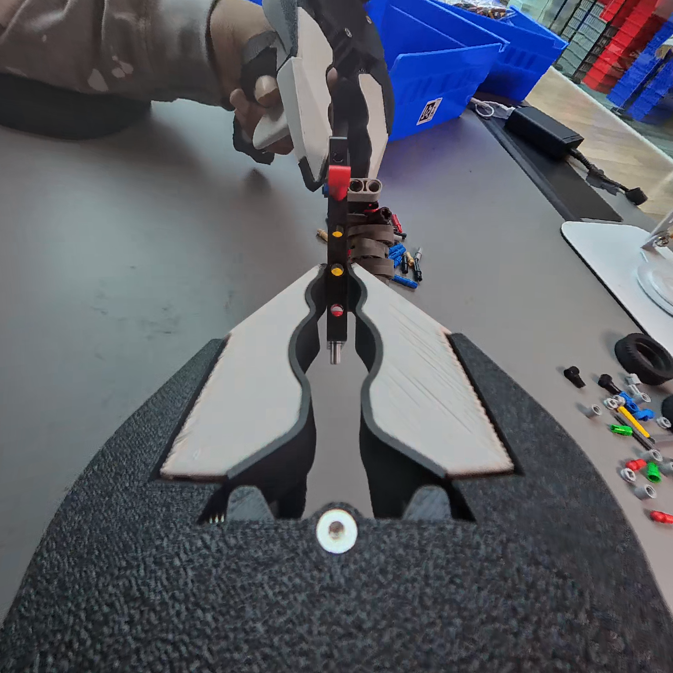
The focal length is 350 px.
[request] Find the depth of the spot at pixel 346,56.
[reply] around 205 mm
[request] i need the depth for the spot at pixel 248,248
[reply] around 257 mm
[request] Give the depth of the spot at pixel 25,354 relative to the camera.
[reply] around 181 mm
